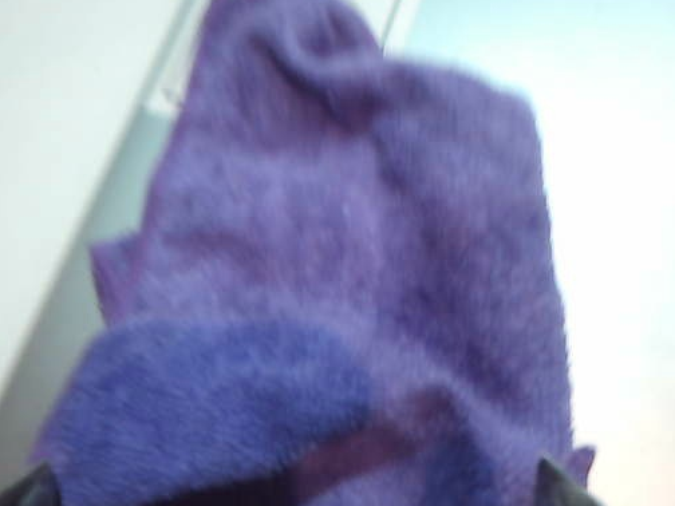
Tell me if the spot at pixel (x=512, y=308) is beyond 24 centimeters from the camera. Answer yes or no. No
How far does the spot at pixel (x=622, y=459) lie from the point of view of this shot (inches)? 7.0 inches, roughly.
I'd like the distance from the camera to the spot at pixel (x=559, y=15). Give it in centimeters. About 22.9 centimeters from the camera.
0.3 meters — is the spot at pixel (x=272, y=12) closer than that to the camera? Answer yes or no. Yes
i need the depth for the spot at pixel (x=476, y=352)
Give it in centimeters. Somewhere near 16.4 centimeters.
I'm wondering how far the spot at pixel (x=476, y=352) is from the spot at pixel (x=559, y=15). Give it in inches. I get 5.6 inches.
